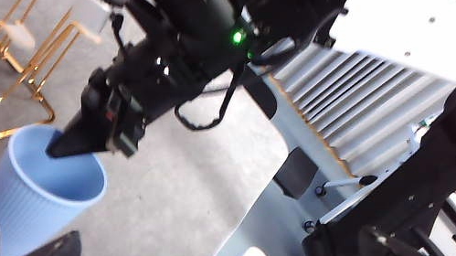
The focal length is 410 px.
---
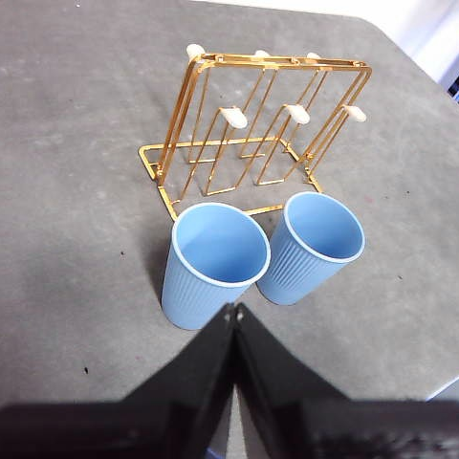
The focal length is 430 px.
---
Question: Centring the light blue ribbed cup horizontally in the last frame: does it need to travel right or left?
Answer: left

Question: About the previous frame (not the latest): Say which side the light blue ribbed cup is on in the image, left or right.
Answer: left

